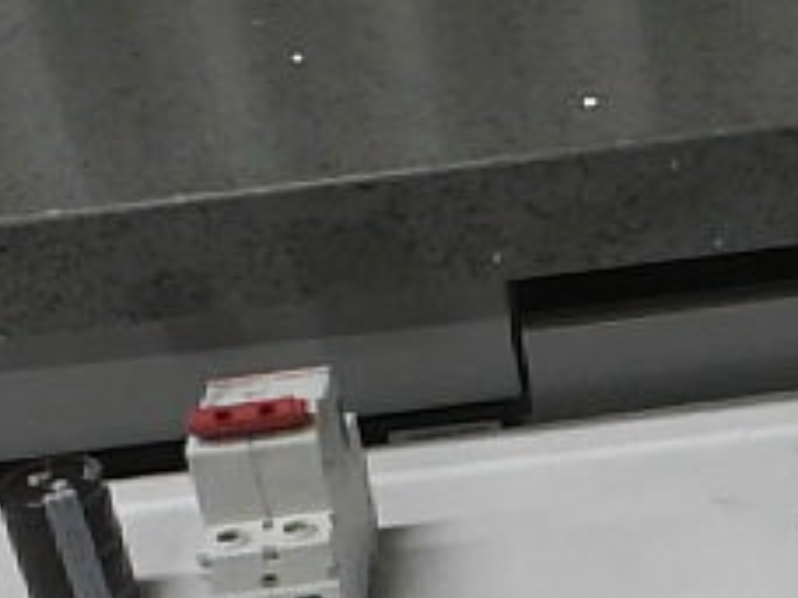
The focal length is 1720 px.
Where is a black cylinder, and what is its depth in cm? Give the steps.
Position in the image: (54, 505)
Edge pixels: (22, 565), (121, 532)
Apparent size = √((121 - 22)² + (565 - 532)²) = 104 px
Physical size ≈ 2.8 cm
Distance = focal length · physical size / apparent size = 1720 · 2.8 / 104 = 46.3 cm
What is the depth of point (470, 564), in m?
0.50
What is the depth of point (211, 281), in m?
0.53
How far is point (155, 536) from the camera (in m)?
0.54
